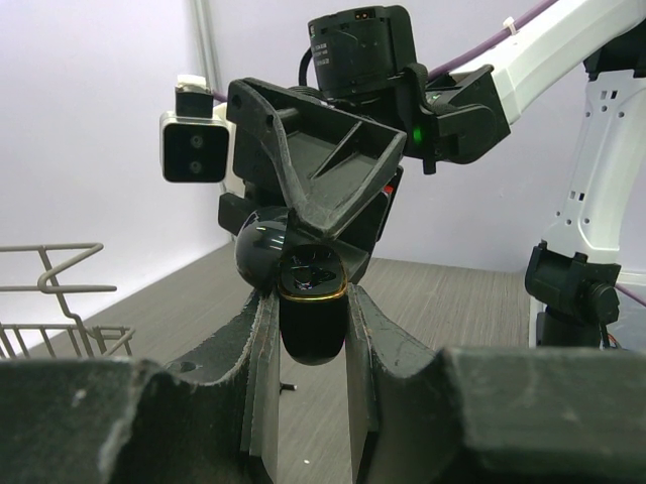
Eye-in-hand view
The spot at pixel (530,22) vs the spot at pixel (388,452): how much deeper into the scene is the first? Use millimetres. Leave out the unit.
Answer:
261
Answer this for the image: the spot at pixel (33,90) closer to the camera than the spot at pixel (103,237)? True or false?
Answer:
true
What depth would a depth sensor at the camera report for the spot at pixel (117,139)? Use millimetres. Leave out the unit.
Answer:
756
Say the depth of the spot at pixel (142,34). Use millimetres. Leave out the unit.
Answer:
778
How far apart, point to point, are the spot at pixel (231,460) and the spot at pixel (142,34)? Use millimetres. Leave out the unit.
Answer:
910
